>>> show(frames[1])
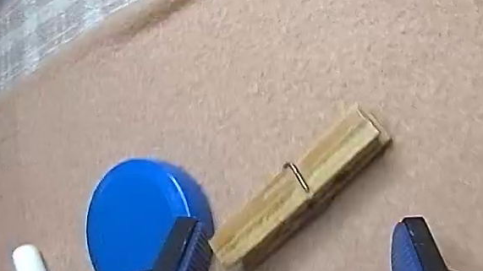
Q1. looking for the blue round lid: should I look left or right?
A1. left

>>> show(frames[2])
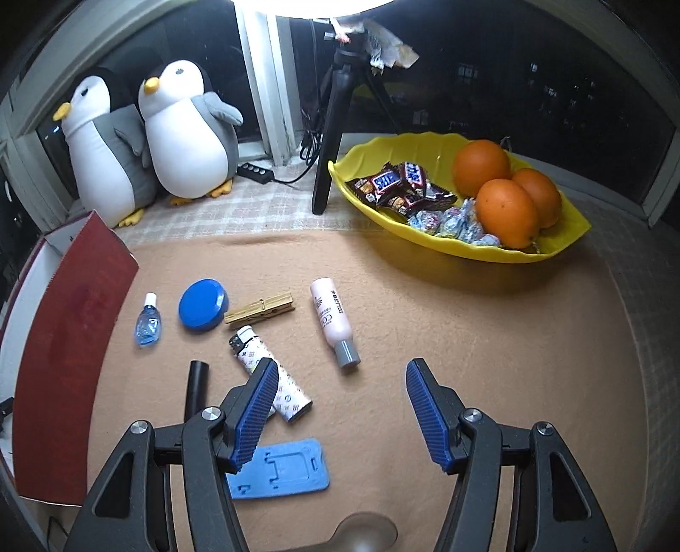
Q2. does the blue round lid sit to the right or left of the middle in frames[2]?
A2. left

